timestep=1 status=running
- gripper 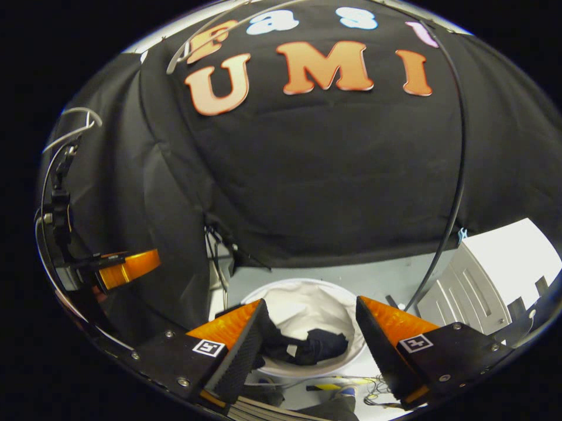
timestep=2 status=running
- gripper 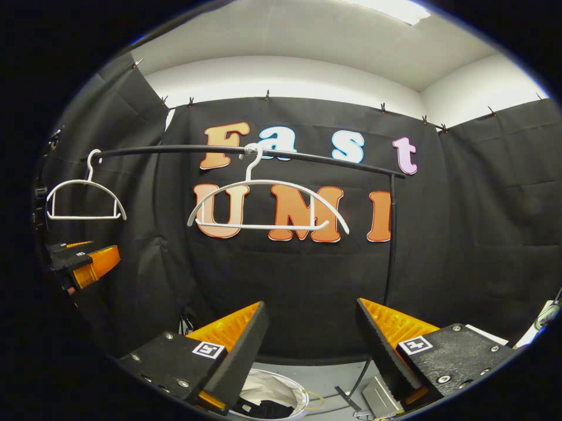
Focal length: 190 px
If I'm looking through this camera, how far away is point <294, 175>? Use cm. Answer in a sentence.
I'd estimate 99.0 cm.
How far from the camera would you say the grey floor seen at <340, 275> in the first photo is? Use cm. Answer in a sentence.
Its depth is about 115.8 cm.
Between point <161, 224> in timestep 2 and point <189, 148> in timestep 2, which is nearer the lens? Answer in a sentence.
It's point <189, 148> in timestep 2.
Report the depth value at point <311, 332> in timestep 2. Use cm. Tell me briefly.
94.1 cm or so.
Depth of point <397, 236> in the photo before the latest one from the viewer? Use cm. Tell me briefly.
103.1 cm, roughly.
